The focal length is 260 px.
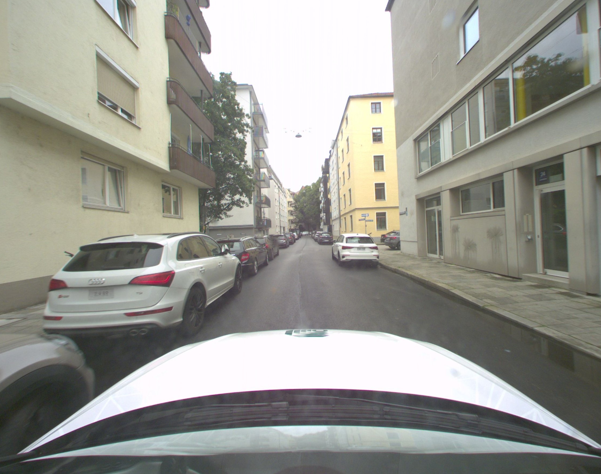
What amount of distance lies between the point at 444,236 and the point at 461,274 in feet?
9.38

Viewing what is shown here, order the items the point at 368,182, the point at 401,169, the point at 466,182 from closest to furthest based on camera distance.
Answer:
the point at 466,182 → the point at 401,169 → the point at 368,182

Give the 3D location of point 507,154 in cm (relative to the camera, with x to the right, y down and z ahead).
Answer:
(570, -223, 704)

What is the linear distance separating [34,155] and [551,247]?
1268 cm

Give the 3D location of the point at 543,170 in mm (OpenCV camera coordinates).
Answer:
(6007, -1625, 6333)

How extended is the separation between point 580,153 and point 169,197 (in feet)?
46.9

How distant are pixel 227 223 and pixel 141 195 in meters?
21.6

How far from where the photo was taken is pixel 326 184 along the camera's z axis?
206ft

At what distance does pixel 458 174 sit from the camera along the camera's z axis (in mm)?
9351

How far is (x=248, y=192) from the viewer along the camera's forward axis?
1807 centimetres

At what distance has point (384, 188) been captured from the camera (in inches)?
1158

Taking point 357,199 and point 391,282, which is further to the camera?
point 357,199

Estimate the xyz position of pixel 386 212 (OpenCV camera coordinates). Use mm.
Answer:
(9804, -2726, 29421)

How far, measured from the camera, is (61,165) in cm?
649

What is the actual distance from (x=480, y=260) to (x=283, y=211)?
61919mm

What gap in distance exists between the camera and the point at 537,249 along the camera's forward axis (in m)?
6.63

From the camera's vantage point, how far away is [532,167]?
6562mm

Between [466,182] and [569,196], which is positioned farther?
[466,182]

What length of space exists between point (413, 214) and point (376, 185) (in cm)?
1982

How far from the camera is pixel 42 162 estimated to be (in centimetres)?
601

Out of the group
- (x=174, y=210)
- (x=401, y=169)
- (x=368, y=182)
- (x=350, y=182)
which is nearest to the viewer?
(x=174, y=210)

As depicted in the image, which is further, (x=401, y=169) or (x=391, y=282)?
(x=401, y=169)

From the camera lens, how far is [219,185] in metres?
17.2
